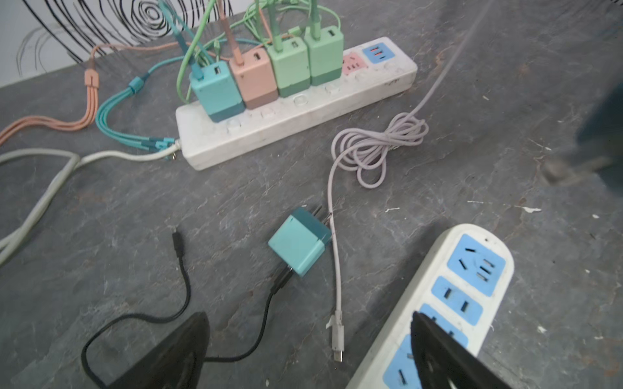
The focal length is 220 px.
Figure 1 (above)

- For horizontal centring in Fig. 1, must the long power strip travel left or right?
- left
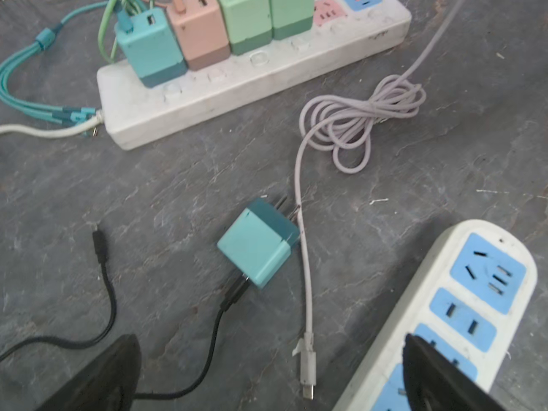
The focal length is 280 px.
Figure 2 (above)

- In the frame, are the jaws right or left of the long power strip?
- left
